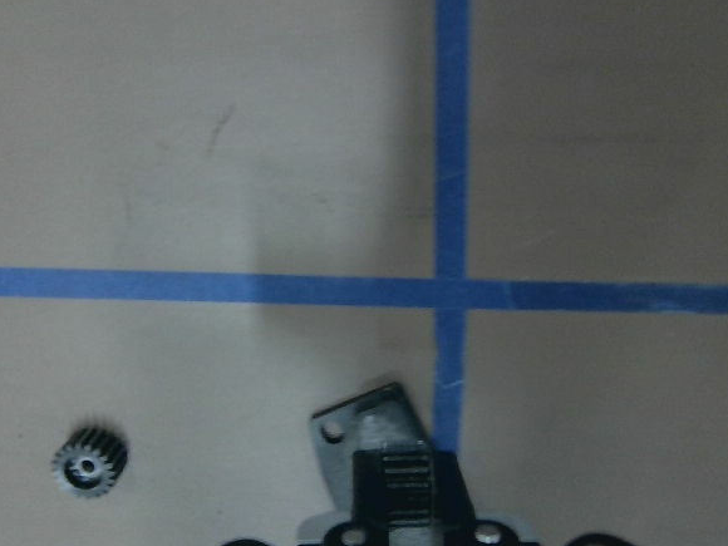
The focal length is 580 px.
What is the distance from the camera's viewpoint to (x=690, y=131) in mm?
175

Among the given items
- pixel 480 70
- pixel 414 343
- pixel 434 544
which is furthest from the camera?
pixel 414 343

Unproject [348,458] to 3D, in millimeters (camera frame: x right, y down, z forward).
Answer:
(-5, 63, 197)

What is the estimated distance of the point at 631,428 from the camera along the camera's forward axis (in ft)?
0.657

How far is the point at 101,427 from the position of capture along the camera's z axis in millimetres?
200

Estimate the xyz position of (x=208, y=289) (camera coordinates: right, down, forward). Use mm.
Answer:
(-50, 5, 188)

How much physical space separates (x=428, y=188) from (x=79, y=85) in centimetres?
10.8

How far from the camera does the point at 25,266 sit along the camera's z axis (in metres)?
0.186

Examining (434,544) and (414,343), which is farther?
(414,343)

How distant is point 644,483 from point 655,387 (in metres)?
0.037

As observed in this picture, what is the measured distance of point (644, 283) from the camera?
0.187 metres

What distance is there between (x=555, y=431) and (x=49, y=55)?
200mm

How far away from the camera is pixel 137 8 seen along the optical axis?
16.7 centimetres

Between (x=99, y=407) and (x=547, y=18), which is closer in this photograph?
(x=547, y=18)

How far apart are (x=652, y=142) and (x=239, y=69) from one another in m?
0.125

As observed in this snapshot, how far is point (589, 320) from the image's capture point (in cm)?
19.0

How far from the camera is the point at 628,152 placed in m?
0.177

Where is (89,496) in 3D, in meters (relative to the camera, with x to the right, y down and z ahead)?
(-0.092, 0.075, 0.194)

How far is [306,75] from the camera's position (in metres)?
0.171

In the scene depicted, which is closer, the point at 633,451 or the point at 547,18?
the point at 547,18

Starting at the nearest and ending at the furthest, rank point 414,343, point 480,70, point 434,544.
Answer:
point 434,544 < point 480,70 < point 414,343

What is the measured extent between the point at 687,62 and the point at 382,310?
0.381 feet
